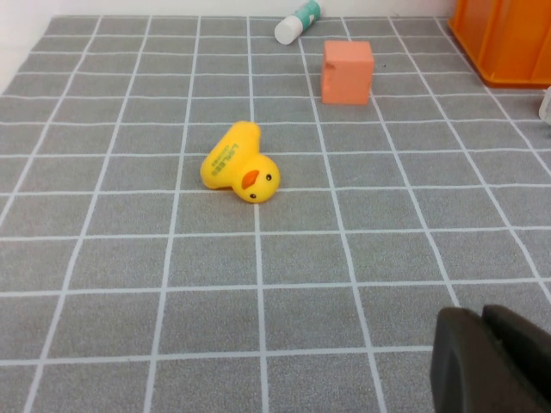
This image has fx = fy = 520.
[request] Guess how far point 280,112 is from the lens.
[reply] roughly 40.3 cm
[request] How far is point 453,366 from where the picture was taken?
[reply] roughly 9.7 cm
[request] How much larger is the depth of point 505,38 than that of point 396,266?
[reply] roughly 13.4 cm
[request] Estimate how far from the lens point 544,399 is.
[reply] roughly 7.7 cm
